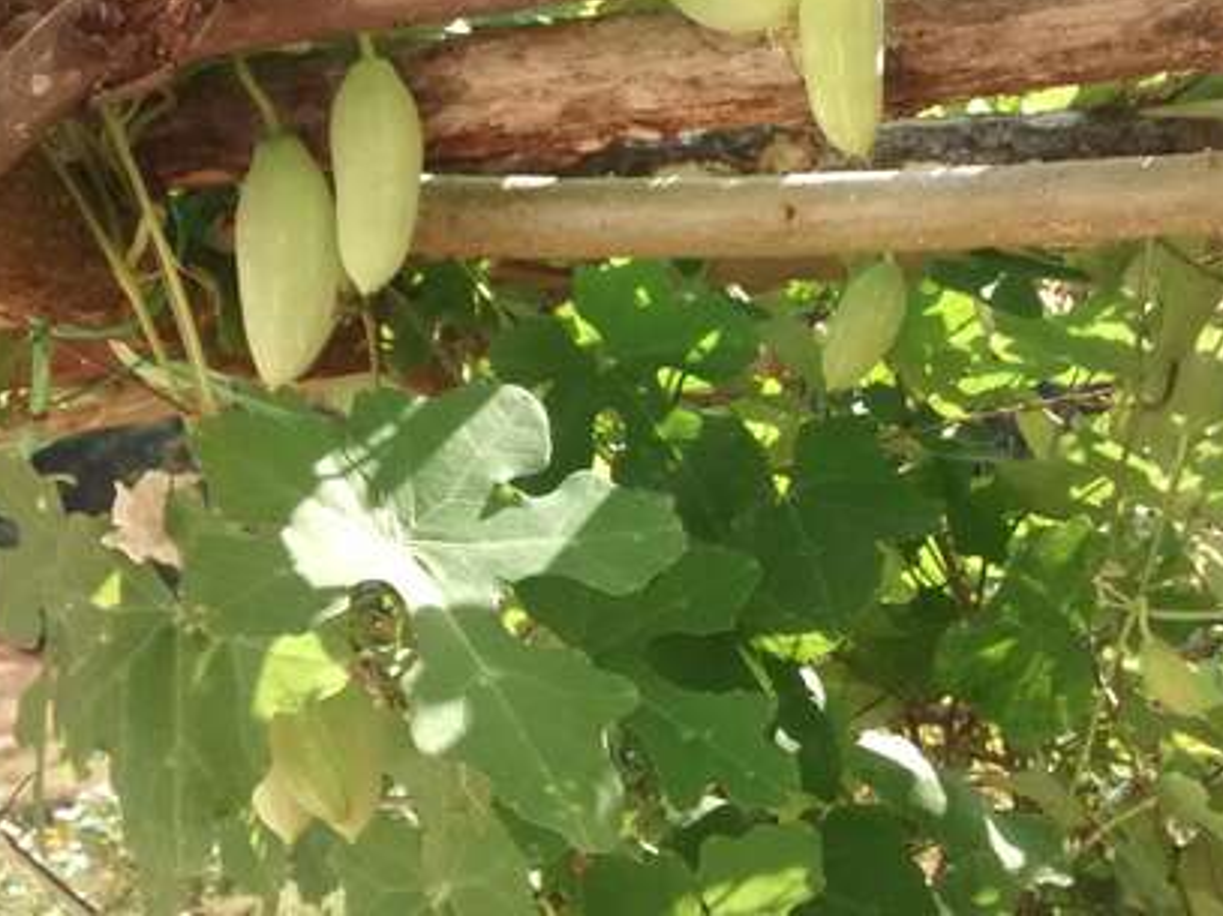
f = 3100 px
Query: camera to the thin vine stem near (163, 259) distance pls
Measure in mm. Return JSON.
Result: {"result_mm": 702}
Query: For this image, determine the depth of the green leaf near (458, 572). Measure in mm. Return JSON.
Result: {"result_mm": 603}
Query: Of the hanging green gourd near (283, 253) and pixel (969, 539), is the latter farther from the camera? Return JSON.
Result: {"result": true}
Query: How far is the hanging green gourd near (283, 253) to the thin vine stem near (163, 259) in mm? Return JSON.
Result: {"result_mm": 39}
Query: Could you estimate how far pixel (1149, 193) is from the camera in mm? Return JSON.
Result: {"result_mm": 684}
